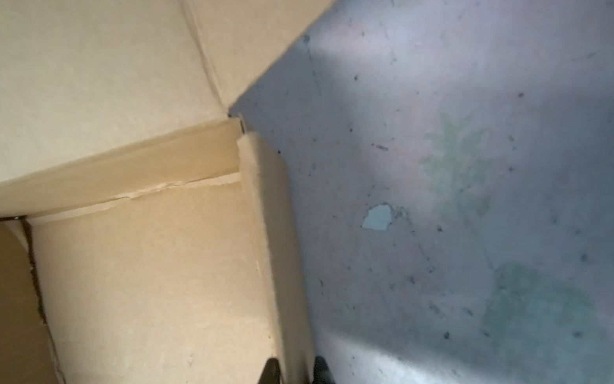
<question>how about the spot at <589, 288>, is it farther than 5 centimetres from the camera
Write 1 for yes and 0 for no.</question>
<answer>1</answer>
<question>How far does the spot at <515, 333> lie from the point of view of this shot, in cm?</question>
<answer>9.3</answer>
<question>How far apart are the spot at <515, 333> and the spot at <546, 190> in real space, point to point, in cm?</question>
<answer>4.7</answer>
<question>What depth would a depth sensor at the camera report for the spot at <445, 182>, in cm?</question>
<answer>10.0</answer>
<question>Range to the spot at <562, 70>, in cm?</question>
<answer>8.9</answer>
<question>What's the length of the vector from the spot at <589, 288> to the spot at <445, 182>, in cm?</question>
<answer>5.3</answer>
